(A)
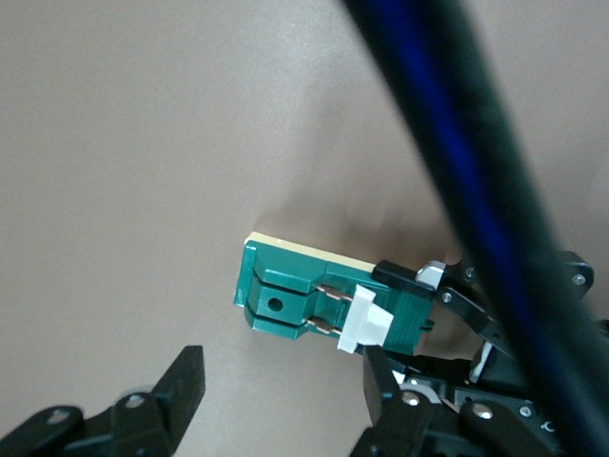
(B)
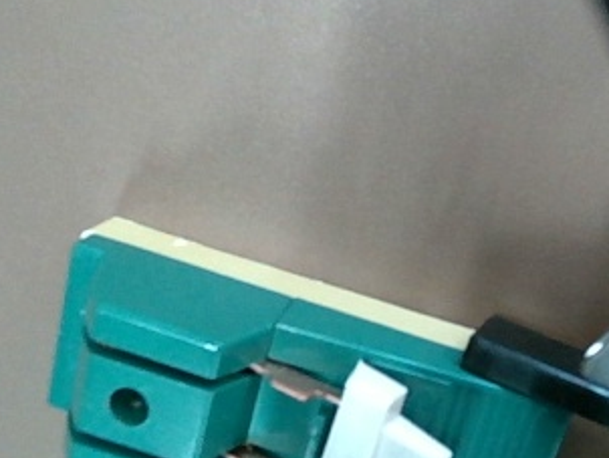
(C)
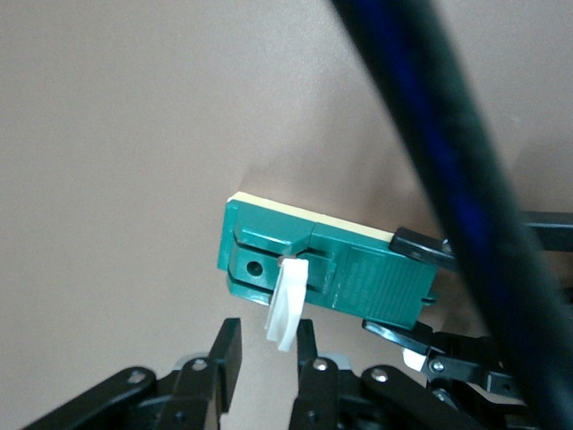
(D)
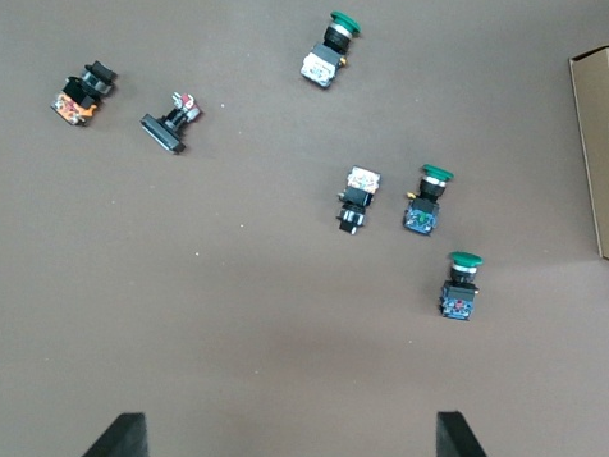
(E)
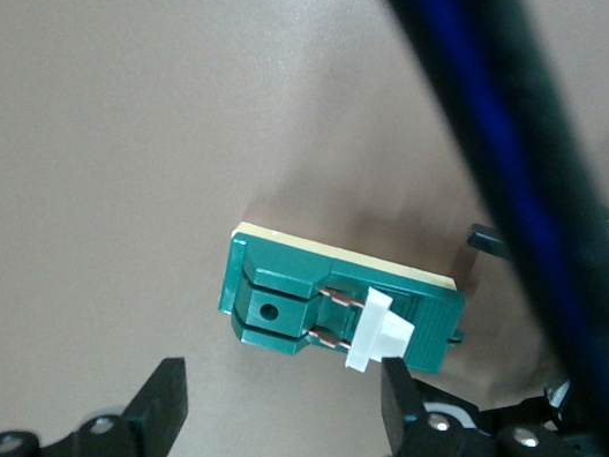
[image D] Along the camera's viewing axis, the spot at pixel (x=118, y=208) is 62.6 cm out.
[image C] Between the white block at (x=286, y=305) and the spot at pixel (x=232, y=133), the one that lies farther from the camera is the spot at pixel (x=232, y=133).
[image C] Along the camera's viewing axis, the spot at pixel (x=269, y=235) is 17.1 cm out.
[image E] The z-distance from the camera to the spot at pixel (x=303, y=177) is 23.1 cm.
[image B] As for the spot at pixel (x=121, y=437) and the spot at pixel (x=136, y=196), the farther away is the spot at pixel (x=136, y=196).
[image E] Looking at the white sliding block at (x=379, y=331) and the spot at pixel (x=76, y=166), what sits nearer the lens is the white sliding block at (x=379, y=331).
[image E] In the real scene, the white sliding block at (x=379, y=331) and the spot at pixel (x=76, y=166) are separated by 18.4 cm, point to point.
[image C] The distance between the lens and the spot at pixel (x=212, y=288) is 24.4 cm.
